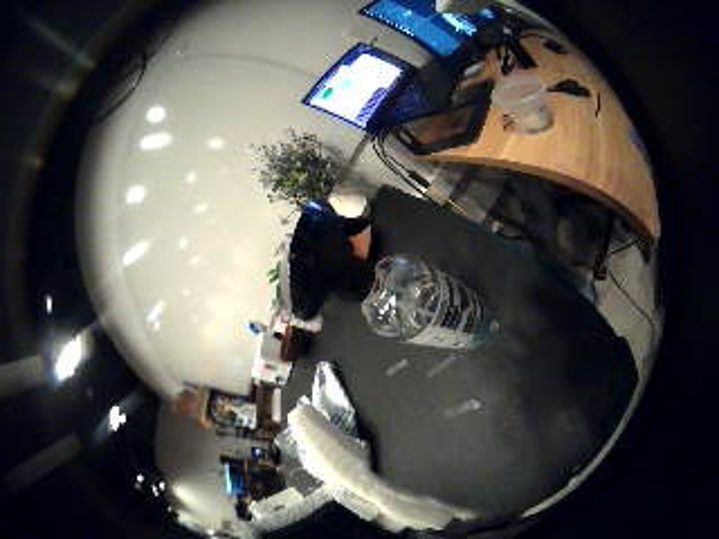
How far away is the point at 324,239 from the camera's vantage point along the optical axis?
0.09 meters

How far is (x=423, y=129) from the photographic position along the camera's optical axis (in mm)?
506

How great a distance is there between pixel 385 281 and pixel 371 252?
0.40 m

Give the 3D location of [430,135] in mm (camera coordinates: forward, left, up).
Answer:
(450, -241, 440)

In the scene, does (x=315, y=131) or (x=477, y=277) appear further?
(x=315, y=131)

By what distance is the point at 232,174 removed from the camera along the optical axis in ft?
1.75

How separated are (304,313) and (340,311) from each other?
46.0 centimetres

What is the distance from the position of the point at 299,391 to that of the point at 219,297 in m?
0.71

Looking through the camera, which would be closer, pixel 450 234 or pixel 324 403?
pixel 450 234

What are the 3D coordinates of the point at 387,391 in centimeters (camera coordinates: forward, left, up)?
(24.8, -5.0, -21.5)

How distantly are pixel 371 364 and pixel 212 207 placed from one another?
85.9 cm

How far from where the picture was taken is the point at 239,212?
621mm

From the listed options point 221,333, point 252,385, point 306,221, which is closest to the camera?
point 306,221

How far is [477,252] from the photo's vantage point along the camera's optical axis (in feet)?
0.69

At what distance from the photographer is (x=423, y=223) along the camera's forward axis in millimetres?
341

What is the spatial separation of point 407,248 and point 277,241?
0.61 m

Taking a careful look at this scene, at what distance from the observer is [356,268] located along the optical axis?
9.9cm

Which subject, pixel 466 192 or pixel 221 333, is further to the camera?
pixel 221 333

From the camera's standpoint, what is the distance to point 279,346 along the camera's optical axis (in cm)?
82.4

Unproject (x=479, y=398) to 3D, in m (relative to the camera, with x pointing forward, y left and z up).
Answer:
(0.131, -0.137, -0.149)

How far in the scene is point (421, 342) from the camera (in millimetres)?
119

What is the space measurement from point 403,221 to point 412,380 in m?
0.35

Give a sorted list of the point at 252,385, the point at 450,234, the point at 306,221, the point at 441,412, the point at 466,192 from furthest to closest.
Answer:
the point at 252,385, the point at 466,192, the point at 450,234, the point at 441,412, the point at 306,221
